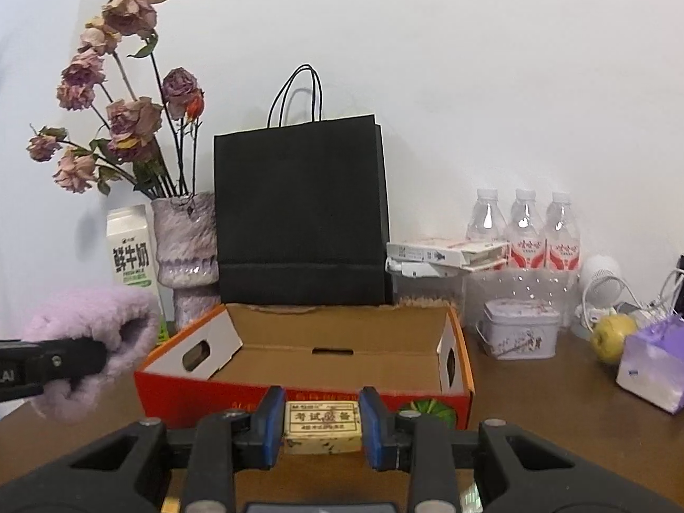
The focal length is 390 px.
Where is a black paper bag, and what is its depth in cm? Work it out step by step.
Location: (302, 205)
Edges: (298, 124), (305, 304)
Size in pixels = √((305 - 298)² + (304 - 124)²) = 180 px
Actual size ≈ 25.3 cm
Depth = focal length × actual size / size in pixels = 390 × 25.3 / 180 = 54.8 cm
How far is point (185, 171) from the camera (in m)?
0.659
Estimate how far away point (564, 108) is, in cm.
47.3
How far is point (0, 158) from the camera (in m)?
0.790
